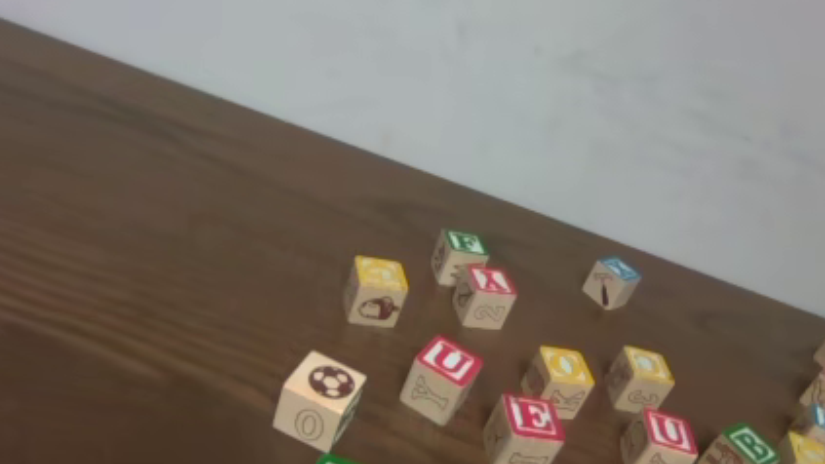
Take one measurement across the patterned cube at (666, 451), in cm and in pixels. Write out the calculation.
Real size ≈ 4.0 cm
Edges: (623, 438), (692, 459)
Size in pixels = √((692 - 623)² + (459 - 438)²) = 72 px
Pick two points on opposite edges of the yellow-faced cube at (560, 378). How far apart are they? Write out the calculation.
Real size ≈ 3.8 cm
Edges: (532, 361), (587, 395)
Size in pixels = √((587 - 532)² + (395 - 361)²) = 65 px
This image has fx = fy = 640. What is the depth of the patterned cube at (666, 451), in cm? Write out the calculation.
Depth = focal length × real size / size in pixels = 640 × 4.0 / 72 = 35.6 cm
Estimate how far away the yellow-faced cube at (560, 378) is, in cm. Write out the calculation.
Depth = focal length × real size / size in pixels = 640 × 3.8 / 65 = 37.4 cm
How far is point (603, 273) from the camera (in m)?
0.514
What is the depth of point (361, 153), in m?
0.600
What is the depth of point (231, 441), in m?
0.289
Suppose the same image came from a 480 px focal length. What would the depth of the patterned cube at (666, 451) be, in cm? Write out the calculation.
Depth = focal length × real size / size in pixels = 480 × 4.0 / 72 = 26.7 cm
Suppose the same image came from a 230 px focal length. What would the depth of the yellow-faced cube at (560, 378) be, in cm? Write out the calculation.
Depth = focal length × real size / size in pixels = 230 × 3.8 / 65 = 13.4 cm
